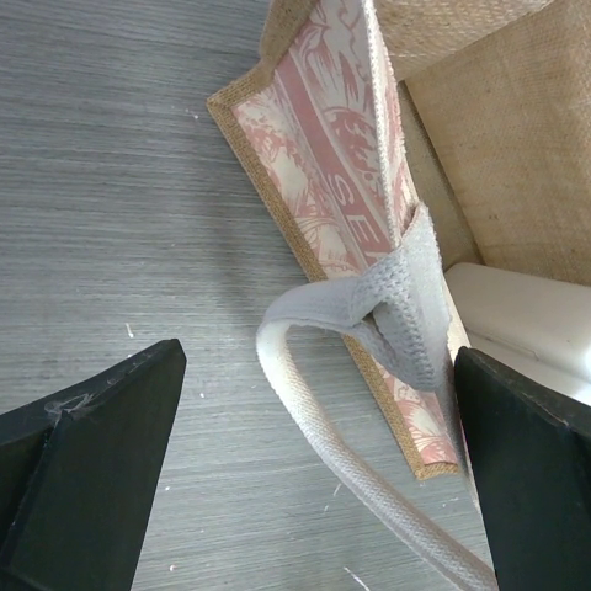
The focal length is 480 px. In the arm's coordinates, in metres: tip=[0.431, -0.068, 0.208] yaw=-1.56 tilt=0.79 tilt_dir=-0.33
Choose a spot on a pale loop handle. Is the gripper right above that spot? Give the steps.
Pale loop handle: at (389, 307)
Spot straight below the gripper: (231, 281)
Gap right in the picture ≈ 0.004 m
Gap up in the picture ≈ 0.021 m (measured parallel to the ground, though from here the point appears below the landing spot)
Picture right, in the arm's axes = (cos(yaw), sin(yaw)) = (cos(-1.56), sin(-1.56)) = (0.011, -1.000)
Picture up, in the arm's axes = (-sin(yaw), cos(yaw)) = (1.000, 0.011)
Move = gap right × picture right + gap up × picture up = 0.004 × (0.011, -1.000) + 0.021 × (1.000, 0.011) = (0.021, -0.004) m
New position = tip + move = (0.431, -0.068) + (0.021, -0.004) = (0.452, -0.072) m
Length of the move = √(0.021² + (-0.004)²) = 0.021 m
Lined up (within 0.02 m)? 0.021 ≥ 0.02, so no
